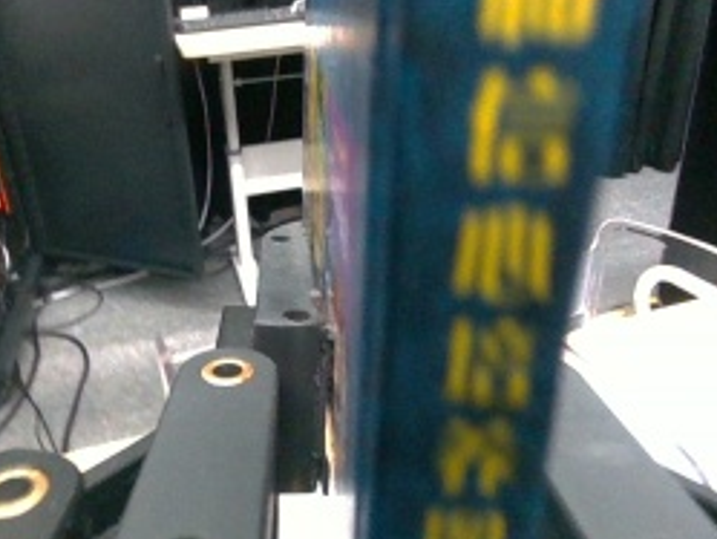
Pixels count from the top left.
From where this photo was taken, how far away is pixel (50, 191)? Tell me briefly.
Pixel (50, 191) has a depth from the camera of 1.71 m.

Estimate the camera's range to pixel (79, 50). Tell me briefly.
The depth of pixel (79, 50) is 1.45 m.

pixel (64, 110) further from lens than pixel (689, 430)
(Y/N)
Y

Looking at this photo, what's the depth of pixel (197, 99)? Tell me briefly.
Pixel (197, 99) appears at a camera distance of 1.72 m.

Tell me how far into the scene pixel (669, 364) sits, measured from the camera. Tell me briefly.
Pixel (669, 364) has a depth from the camera of 0.47 m.

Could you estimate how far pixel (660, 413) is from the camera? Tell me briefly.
Seen from the camera, pixel (660, 413) lies at a depth of 0.42 m.

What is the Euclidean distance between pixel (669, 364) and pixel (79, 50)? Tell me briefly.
Measured point to point, pixel (669, 364) and pixel (79, 50) are 1.47 m apart.

